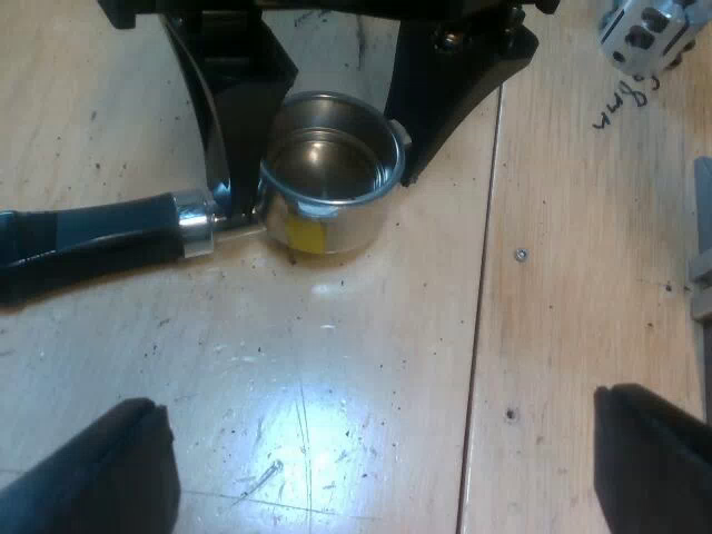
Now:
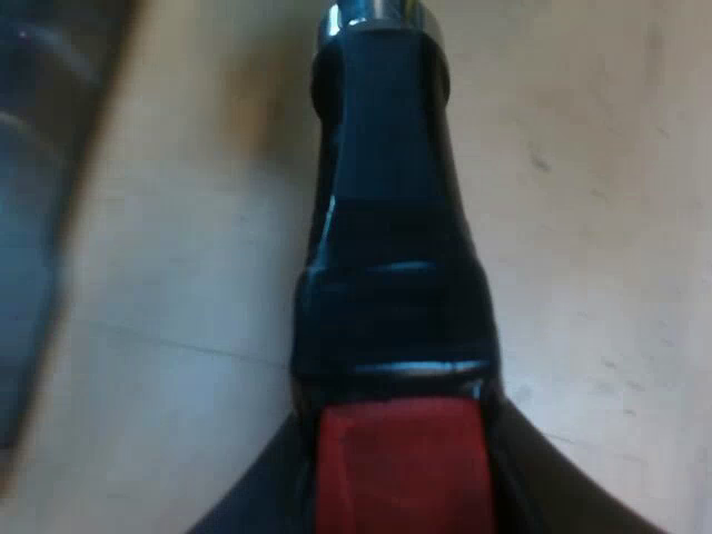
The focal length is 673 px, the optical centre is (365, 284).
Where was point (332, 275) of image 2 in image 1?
moved
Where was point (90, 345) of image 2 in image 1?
out of view
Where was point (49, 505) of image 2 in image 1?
out of view
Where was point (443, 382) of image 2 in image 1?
moved
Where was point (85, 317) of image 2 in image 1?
out of view
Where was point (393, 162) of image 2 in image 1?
moved
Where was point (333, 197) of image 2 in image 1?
moved
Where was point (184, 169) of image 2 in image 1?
out of view
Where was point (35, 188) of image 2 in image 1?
out of view
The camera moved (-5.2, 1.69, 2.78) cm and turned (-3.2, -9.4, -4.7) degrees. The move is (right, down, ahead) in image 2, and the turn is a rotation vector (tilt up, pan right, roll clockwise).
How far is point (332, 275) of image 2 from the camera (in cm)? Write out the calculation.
Match in image 1: it moved, so can't triangulate
Depth ≈ 9.2 cm
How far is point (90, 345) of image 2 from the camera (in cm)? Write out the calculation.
Match in image 1: out of view, so can't triangulate
Depth ≈ 22.9 cm
